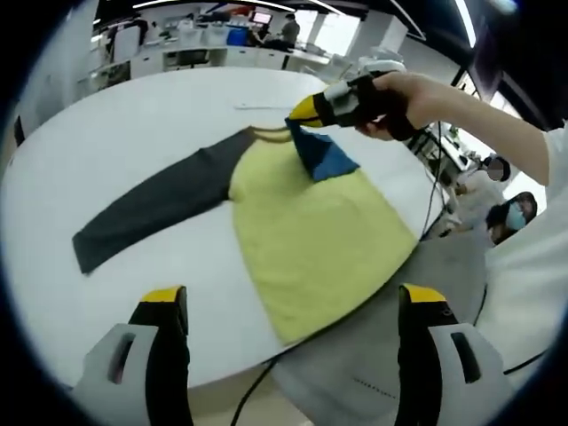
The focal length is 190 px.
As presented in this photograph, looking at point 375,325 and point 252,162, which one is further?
point 252,162

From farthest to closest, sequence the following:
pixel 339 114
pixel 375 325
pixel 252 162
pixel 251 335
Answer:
pixel 252 162 > pixel 375 325 > pixel 339 114 > pixel 251 335

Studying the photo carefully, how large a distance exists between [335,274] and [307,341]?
11.2cm

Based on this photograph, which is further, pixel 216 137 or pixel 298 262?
pixel 216 137

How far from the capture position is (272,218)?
0.30 m

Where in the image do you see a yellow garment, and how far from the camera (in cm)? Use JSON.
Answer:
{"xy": [315, 235], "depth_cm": 30.6}

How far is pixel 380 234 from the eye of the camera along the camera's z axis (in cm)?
35.3

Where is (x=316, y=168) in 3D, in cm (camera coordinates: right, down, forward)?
(5.4, -9.0, 40.8)

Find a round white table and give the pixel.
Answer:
(133, 133)

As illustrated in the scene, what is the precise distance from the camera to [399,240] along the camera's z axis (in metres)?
0.36

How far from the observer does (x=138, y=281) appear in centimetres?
17.5

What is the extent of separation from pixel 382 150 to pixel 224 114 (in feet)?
1.83

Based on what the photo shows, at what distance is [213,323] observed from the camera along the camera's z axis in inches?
7.23

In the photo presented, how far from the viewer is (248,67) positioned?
6.042 ft

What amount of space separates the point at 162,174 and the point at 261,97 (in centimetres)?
48.0

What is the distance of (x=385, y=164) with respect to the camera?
0.55 metres

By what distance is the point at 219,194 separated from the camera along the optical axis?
0.30m

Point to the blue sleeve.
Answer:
(324,160)

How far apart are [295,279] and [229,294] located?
0.09 meters

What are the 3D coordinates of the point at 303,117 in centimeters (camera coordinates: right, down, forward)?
(1.7, -13.0, 24.6)
